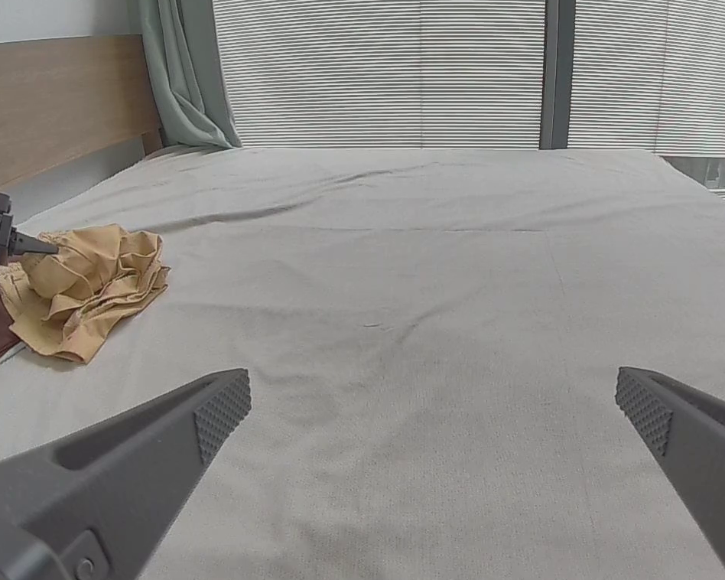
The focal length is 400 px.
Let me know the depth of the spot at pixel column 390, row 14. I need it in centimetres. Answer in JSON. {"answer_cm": 121.7}
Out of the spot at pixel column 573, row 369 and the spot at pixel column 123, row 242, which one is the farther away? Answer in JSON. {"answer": "spot at pixel column 123, row 242"}
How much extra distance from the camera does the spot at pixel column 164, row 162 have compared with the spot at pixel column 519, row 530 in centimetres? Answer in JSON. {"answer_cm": 102.4}
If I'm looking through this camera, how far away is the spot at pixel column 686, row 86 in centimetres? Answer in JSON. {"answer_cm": 105.5}
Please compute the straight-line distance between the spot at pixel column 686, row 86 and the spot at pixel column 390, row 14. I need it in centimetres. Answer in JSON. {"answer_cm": 121.1}
